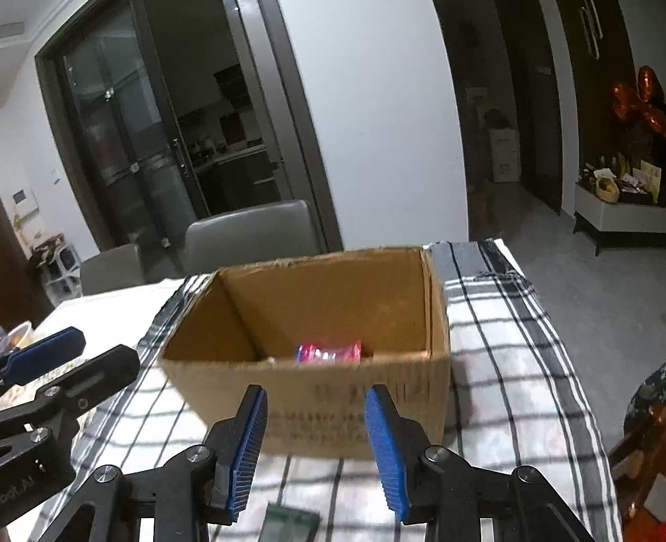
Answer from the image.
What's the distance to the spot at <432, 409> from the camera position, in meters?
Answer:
I'd estimate 0.21 m.
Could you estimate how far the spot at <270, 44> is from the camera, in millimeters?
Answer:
It's roughly 1136 mm from the lens.
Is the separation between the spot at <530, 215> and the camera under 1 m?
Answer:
No
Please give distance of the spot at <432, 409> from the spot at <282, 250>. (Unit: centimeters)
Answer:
Close to 57 cm.
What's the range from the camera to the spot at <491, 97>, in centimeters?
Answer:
Somewhere near 274 cm.
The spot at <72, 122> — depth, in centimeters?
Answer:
Close to 134 cm.
